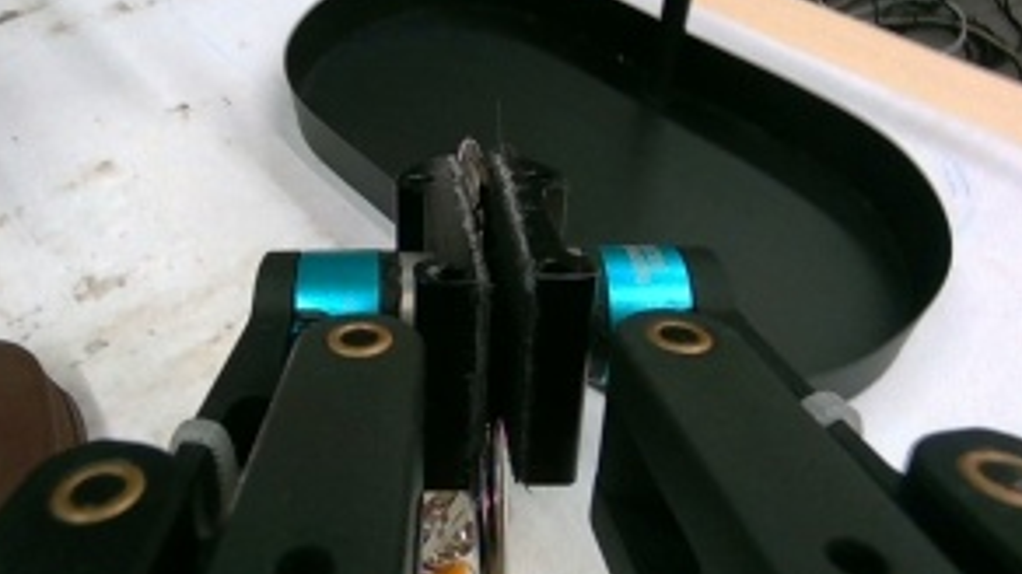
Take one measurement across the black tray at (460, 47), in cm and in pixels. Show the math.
Actual span: about 29.4 cm
Opposite edges: (300, 25), (940, 281)
Apparent span = sqrt((940 - 300)^2 + (281 - 25)^2) = 689 px
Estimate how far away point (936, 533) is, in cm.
5.8
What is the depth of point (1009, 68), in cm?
133.4
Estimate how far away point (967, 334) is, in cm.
26.2
